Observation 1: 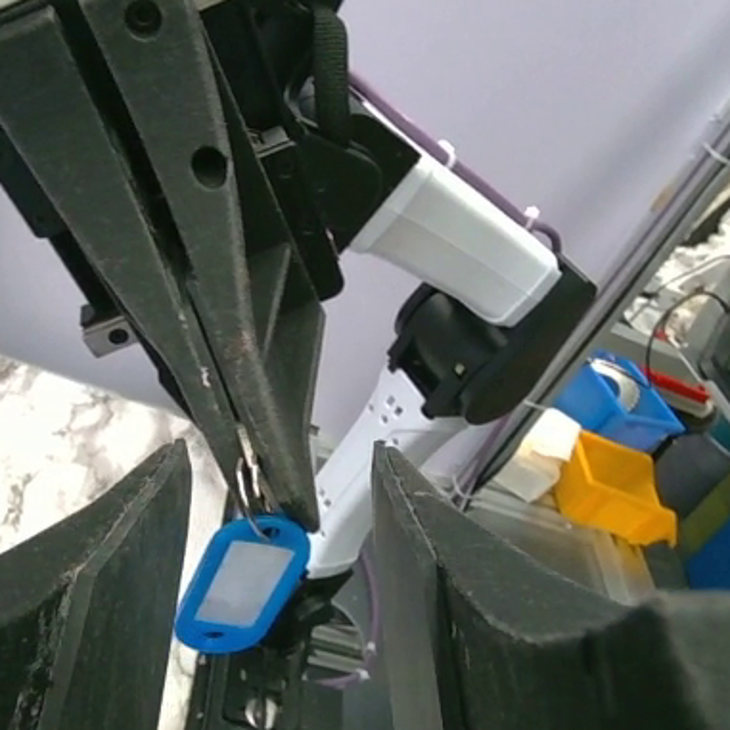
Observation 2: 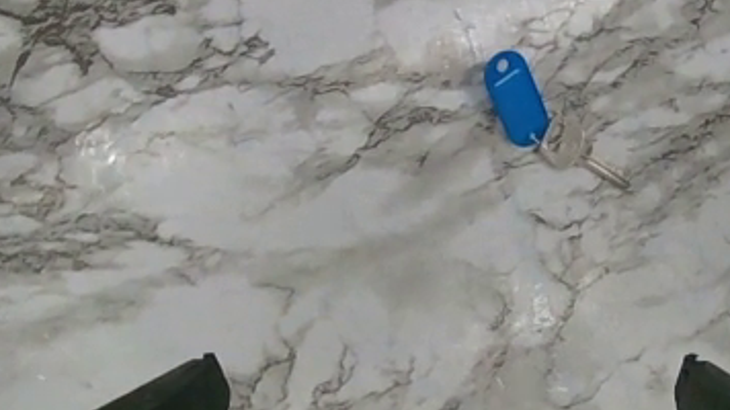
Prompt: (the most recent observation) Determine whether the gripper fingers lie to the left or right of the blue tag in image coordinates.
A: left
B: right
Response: A

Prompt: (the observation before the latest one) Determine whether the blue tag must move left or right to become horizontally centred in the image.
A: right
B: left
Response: A

